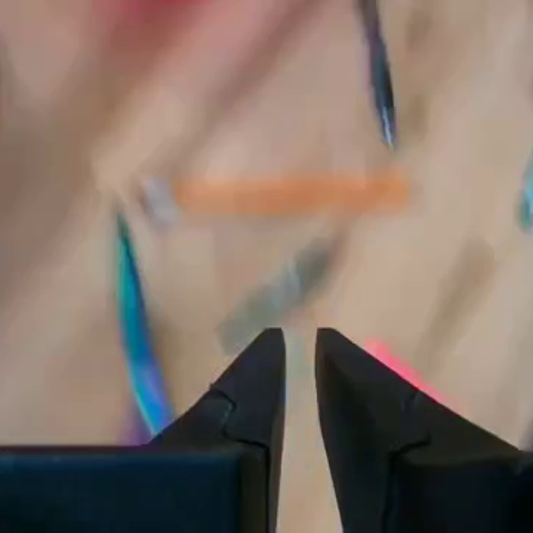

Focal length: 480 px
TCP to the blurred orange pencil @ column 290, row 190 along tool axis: 0.201 metres
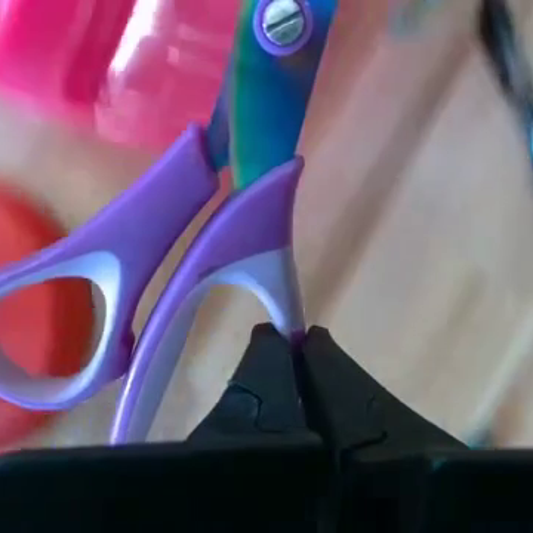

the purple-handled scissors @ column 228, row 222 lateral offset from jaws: left 0.017 metres
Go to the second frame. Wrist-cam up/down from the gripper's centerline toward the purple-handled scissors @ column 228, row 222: up
